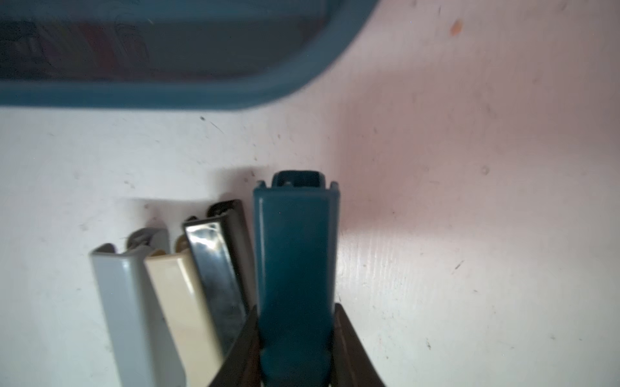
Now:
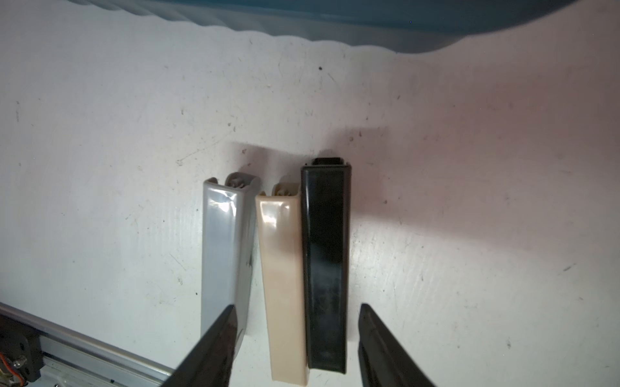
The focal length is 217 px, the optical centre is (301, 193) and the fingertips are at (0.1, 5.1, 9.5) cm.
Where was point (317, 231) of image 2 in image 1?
[214, 281]
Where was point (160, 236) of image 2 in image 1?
[78, 305]
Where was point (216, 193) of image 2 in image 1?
[105, 263]
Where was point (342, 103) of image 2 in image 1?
[229, 147]
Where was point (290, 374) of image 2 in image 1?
out of view
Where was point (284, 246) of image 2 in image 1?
[185, 302]
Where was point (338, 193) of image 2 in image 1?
[224, 241]
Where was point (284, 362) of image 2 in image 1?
out of view
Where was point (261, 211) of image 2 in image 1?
[153, 272]
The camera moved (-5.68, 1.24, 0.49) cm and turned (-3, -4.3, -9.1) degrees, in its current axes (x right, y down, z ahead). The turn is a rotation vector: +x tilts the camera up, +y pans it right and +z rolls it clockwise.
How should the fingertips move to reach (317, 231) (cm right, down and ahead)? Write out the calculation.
Same point in image 1: (214, 281)
Lens distortion: small
Corrected for the turn = (214, 281) rotated by (3, 4.3, 9.1) degrees = (222, 253)
Shift in x = 222 - 317 = -95 px
Pixels from centre = 222 - 301 = -79 px
Depth = (focal length × move right - pixels from centre × move ahead) / shift = (217 × (-5.68) - (-79) × 0.49) / (-95) = (-1232.56 - (-38.71)) / (-95) = -1193.85 / (-95) = 12.6 cm
Right of the camera ≈ 1.0 cm
Down from the camera ≈ 2.0 cm
From the fingertips = (right, down, depth) - fingertips = (1.0, 2.0, 12.6) - (0.1, 5.1, 9.5) = (0.9, -3.1, 3.1) cm
Between the fingers? no
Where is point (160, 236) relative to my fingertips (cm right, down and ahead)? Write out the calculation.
Same point in image 1: (78, 305)
Lens distortion: small
Corrected for the turn = (78, 305) rotated by (3, 4.3, 9.1) degrees = (101, 252)
Shift in x = 101 - 160 = -59 px
Pixels from centre = 101 - 301 = -200 px
Depth = (focal length × move right - pixels from centre × move ahead) / shift = (217 × (-5.68) - (-200) × 0.49) / (-59) = (-1232.56 - (-98)) / (-59) = -1134.56 / (-59) = 19.2 cm
Right of the camera ≈ -12.4 cm
Down from the camera ≈ 3.6 cm
From the fingertips = (right, down, depth) - fingertips = (-12.4, 3.6, 19.2) - (0.1, 5.1, 9.5) = (-12.5, -1.5, 9.7) cm
Between the fingers? no
